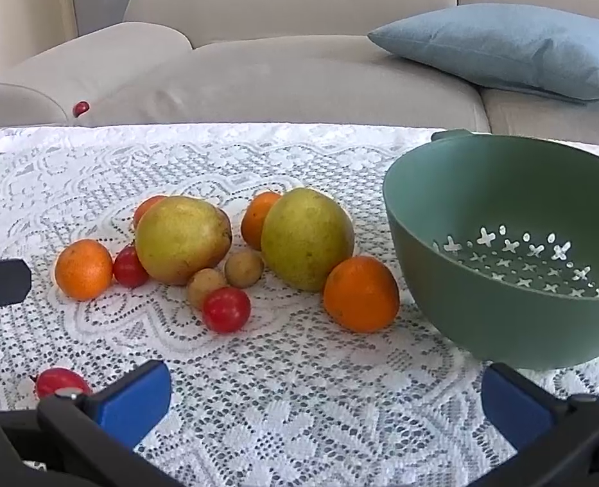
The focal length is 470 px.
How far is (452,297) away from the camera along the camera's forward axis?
231 millimetres

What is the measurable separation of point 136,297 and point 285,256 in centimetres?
12.0

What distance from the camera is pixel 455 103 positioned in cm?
70.1

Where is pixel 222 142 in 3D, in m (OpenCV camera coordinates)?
(-0.097, -0.126, 0.588)

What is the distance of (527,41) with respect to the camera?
0.655 m

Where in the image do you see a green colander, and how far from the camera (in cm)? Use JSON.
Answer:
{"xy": [534, 247], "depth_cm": 35.3}

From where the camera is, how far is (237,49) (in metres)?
1.052

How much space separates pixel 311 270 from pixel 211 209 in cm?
8.4

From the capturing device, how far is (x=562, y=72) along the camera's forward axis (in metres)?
0.623

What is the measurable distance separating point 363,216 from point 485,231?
10.7 cm

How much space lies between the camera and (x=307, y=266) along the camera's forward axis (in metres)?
0.310

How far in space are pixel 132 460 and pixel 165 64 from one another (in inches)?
43.94

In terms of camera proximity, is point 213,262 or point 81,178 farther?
point 81,178

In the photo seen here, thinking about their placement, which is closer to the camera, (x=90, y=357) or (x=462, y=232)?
(x=90, y=357)

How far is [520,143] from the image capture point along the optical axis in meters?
0.339

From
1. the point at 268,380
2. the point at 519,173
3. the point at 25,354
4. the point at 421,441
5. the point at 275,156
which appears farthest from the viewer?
the point at 275,156

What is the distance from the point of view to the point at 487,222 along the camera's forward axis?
363mm

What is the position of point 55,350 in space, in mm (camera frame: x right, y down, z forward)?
(-172, 74, 302)
